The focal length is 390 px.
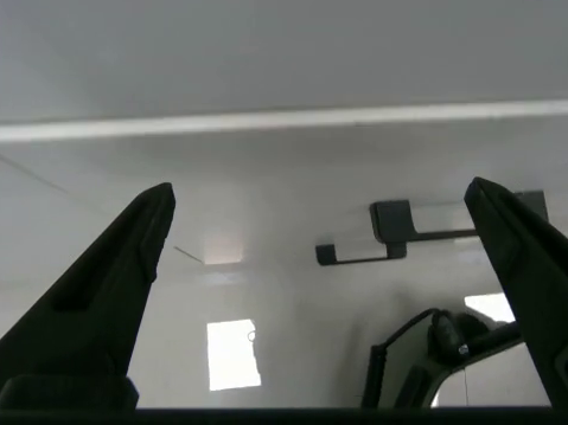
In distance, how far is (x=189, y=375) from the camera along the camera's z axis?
0.642 meters

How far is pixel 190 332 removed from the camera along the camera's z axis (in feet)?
2.126

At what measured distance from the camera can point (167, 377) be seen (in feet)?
2.125

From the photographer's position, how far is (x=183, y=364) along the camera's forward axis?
648mm

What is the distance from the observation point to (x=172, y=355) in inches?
25.49
